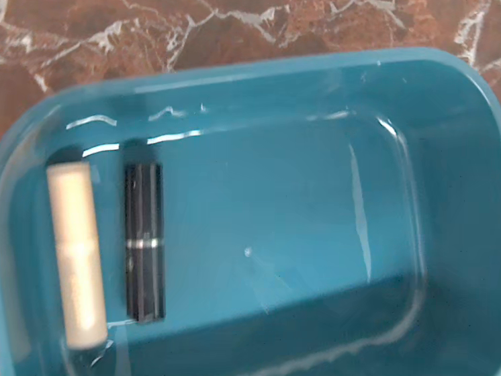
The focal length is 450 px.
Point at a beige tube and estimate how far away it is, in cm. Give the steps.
Pixel: (69, 175)
Edges: (67, 163), (88, 348)
Apparent size = √((88 − 67)² + (348 − 163)²) = 186 px
Actual size ≈ 8.5 cm
Depth = focal length × actual size ÷ apparent size = 450 × 8.5 ÷ 186 = 20.6 cm
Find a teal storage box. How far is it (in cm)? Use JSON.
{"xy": [346, 259], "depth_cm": 27.4}
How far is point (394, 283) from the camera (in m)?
0.281
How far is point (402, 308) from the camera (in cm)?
28.1
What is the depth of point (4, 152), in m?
0.169
